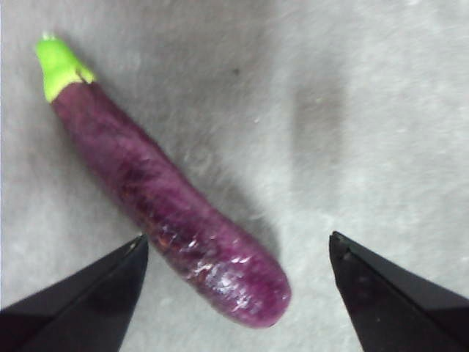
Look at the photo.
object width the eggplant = 0.030 meters
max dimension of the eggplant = 0.157 meters
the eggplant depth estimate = 0.149 meters
